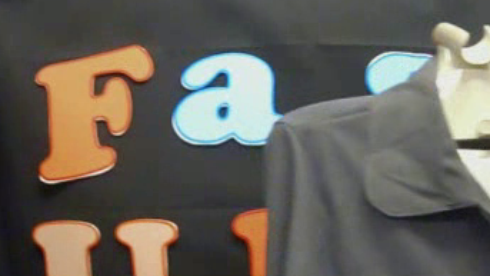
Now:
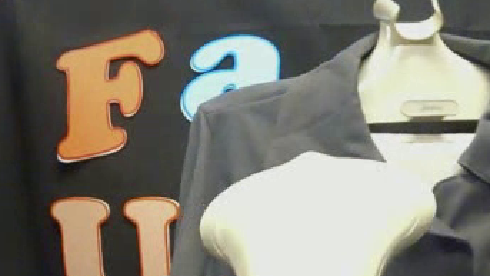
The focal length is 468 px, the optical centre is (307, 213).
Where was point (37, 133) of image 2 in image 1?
[13, 152]
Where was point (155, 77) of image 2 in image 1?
[144, 95]
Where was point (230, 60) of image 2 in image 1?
[223, 78]
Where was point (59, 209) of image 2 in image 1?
[42, 233]
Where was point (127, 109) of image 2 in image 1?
[116, 127]
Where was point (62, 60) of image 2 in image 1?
[41, 75]
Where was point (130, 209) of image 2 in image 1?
[123, 232]
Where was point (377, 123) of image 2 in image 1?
[460, 140]
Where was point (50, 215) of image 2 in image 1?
[32, 239]
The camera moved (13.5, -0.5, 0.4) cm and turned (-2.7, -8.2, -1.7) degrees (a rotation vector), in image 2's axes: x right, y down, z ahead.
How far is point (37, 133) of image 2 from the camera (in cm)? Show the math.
Match in image 1: (13, 152)
Lens distortion: too large to triangulate
Estimated depth: about 103.1 cm
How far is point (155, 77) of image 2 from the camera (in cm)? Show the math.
Match in image 1: (144, 95)
Lens distortion: too large to triangulate
Estimated depth: about 103.0 cm
